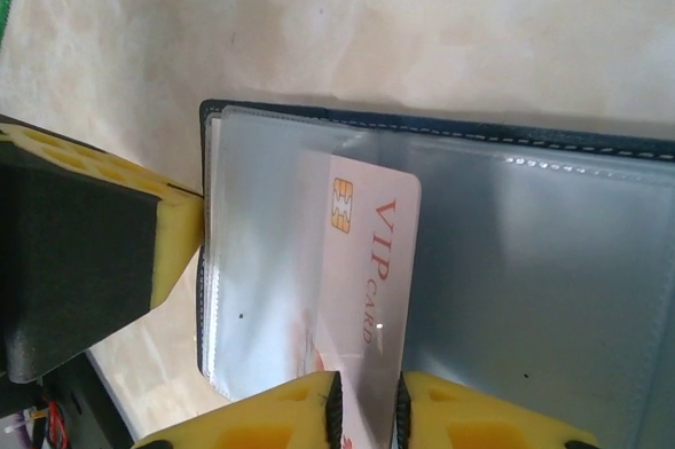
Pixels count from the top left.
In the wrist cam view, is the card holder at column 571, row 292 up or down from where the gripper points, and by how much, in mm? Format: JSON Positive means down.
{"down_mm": -19}
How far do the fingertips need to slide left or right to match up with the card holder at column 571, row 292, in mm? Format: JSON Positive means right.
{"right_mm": 42}
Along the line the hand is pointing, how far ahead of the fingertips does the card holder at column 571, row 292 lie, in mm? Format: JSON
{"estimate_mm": 8}
